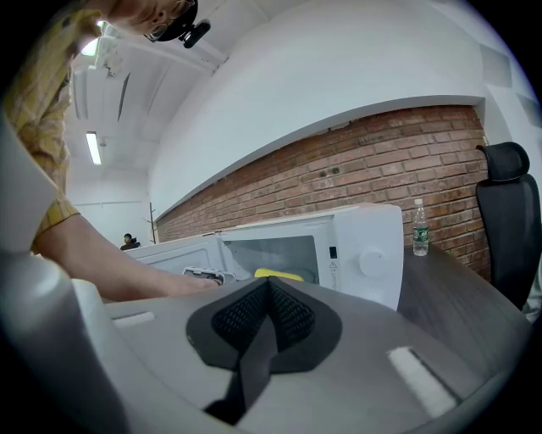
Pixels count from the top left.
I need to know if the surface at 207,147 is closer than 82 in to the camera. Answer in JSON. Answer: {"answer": true}
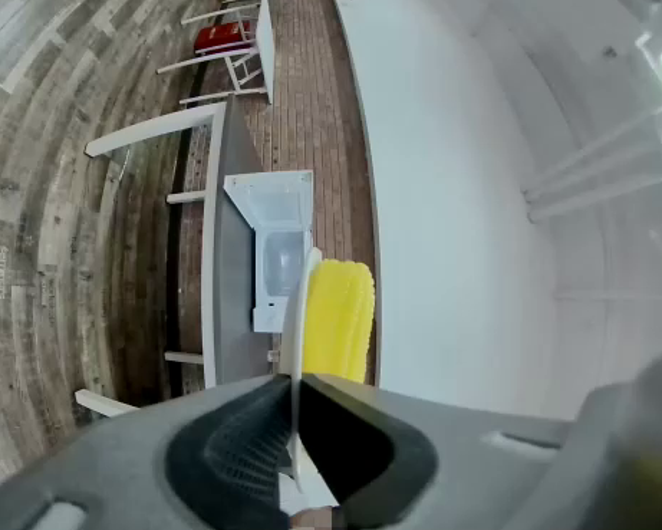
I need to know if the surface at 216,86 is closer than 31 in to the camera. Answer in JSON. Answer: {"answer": false}
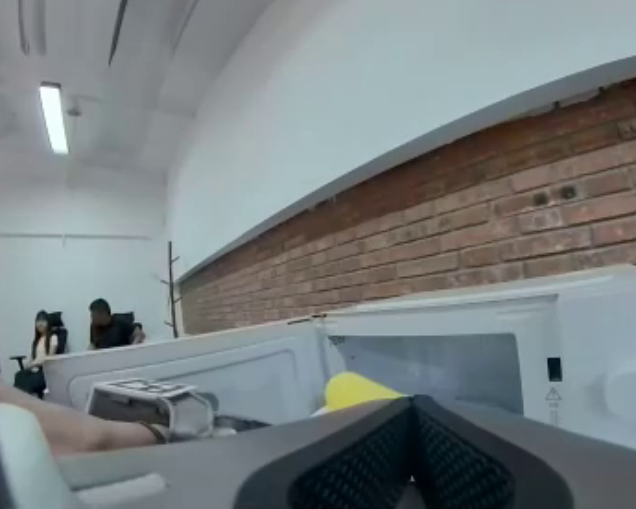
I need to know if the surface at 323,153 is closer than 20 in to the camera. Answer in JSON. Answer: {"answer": false}
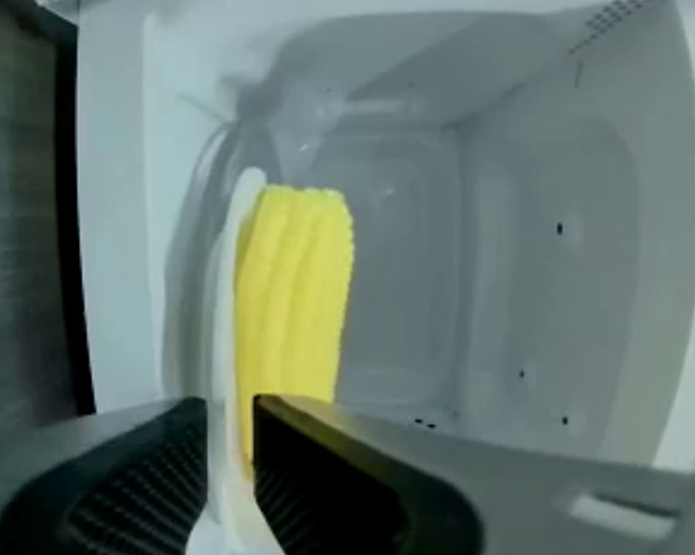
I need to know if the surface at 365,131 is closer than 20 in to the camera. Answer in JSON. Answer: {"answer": true}
